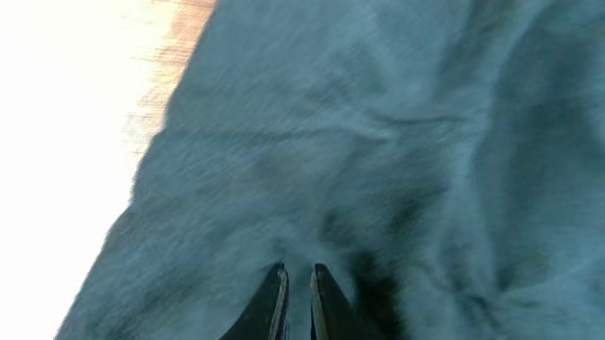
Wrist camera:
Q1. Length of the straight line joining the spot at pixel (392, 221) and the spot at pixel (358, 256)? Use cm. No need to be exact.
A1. 2

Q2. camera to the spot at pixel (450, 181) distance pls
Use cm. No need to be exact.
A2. 13

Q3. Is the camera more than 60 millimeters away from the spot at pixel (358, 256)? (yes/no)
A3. yes

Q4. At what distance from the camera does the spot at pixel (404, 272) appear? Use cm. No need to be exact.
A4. 13

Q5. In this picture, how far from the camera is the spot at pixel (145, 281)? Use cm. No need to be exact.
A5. 10

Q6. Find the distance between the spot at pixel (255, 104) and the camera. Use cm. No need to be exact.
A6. 12

